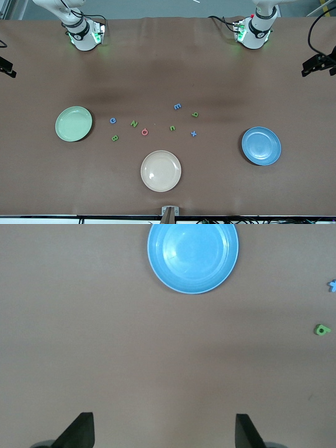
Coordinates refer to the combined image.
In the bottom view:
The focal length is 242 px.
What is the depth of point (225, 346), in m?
0.604
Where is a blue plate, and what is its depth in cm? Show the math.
Location: (193, 245)
Edges: (147, 246), (238, 246)
Apparent span = 238 − 147 = 91 px
Actual span ≈ 20.2 cm
Depth = focal length × actual span / apparent span = 242 × 20.2 / 91 = 53.7 cm
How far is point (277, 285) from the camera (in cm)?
56.8
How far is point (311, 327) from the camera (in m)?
0.590
